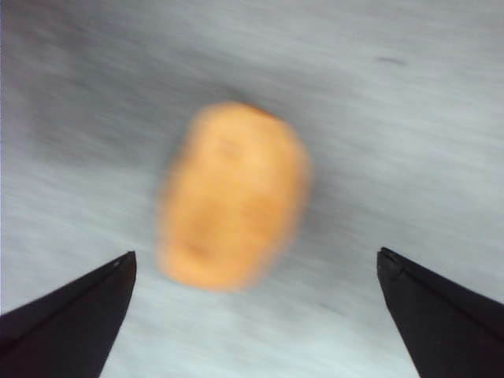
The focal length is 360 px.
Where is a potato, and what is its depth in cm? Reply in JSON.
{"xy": [233, 193], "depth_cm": 16.3}
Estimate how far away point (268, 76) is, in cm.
18.7
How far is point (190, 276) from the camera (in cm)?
18.4
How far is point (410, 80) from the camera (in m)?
0.176
